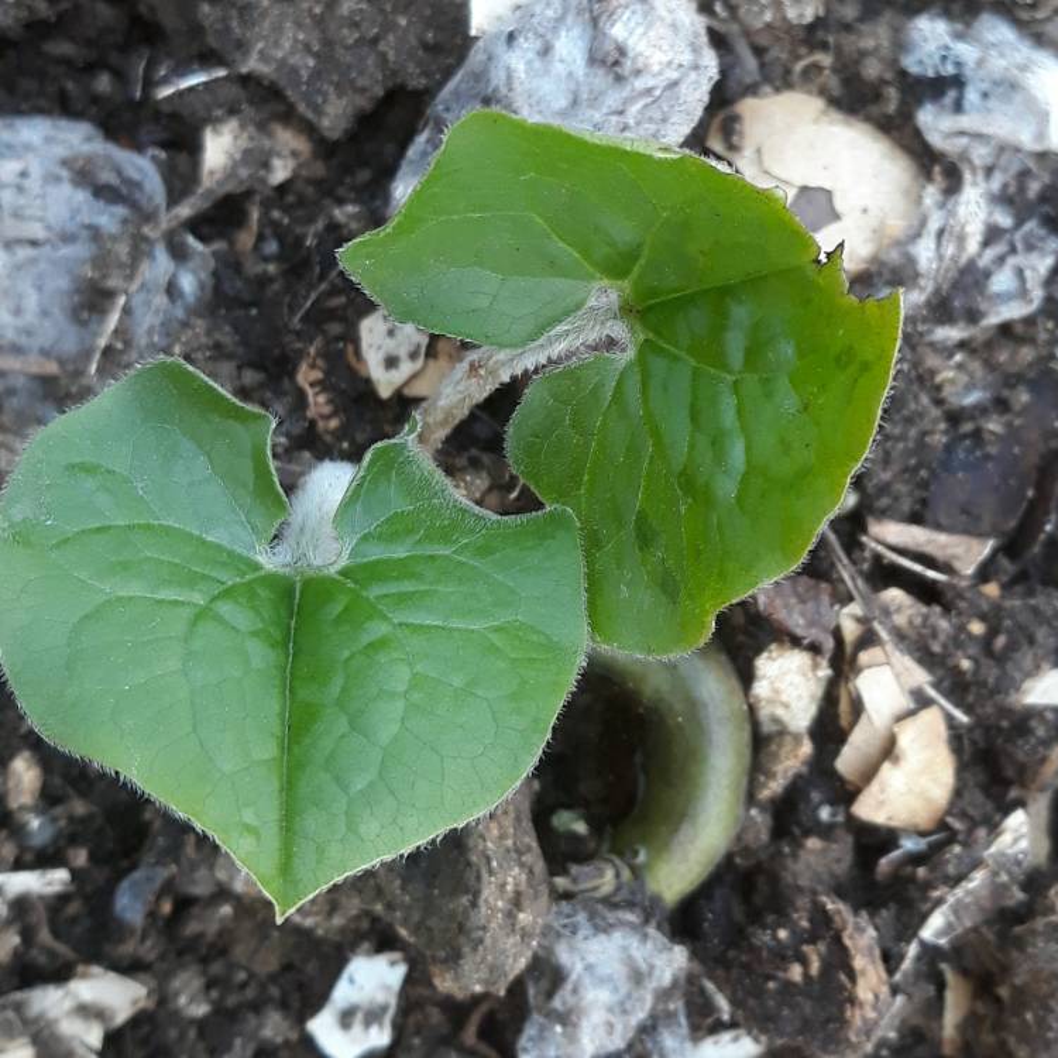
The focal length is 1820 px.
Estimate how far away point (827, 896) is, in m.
0.173
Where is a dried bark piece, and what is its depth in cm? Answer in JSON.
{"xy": [911, 777], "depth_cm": 17.5}
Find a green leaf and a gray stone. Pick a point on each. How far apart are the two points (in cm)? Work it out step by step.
Green leaf: pixel (689, 370), depth ≈ 14.0 cm
Gray stone: pixel (456, 900), depth ≈ 16.0 cm
Offset in the image plane ≈ 4.9 cm
Depth offset = 16.0 − 14.0 = 2.0 cm
Total distance = √(offset in the image plane² + depth offset²) = √(4.9² + 2.0²) = 5.3 cm
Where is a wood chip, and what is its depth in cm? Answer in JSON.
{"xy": [934, 543], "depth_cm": 17.9}
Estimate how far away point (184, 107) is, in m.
0.170
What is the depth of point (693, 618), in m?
0.142
